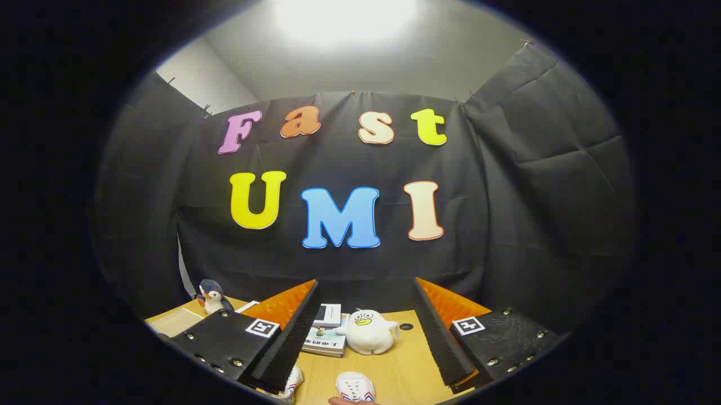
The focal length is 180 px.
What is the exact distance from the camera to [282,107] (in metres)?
0.943

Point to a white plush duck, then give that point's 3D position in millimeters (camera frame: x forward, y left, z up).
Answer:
(369,332), at (433, -9, -415)

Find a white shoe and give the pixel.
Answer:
(355, 387)

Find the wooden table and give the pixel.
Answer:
(403, 369)

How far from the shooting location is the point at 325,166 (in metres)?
0.875

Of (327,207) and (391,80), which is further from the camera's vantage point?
(391,80)

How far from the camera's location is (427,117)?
91.4 cm

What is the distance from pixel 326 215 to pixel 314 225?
80 mm

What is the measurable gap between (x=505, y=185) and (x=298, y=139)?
3.564 ft

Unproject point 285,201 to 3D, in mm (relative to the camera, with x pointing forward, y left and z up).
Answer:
(845, 395, 46)

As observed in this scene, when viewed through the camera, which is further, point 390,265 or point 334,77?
point 334,77

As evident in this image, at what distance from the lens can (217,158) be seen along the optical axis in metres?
0.878

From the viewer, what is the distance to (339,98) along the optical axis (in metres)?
0.946

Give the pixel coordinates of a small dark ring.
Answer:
[406,326]

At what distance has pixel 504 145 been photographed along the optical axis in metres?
0.646

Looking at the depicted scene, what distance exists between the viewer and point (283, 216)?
0.834m

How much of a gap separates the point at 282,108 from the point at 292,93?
1.824 feet

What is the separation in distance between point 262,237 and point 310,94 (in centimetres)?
105.7

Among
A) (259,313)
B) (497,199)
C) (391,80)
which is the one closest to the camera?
(259,313)

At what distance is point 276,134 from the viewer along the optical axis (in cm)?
90.6

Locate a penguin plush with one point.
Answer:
(213, 296)

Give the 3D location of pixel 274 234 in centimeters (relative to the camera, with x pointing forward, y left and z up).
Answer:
(81.8, 45.0, -14.0)
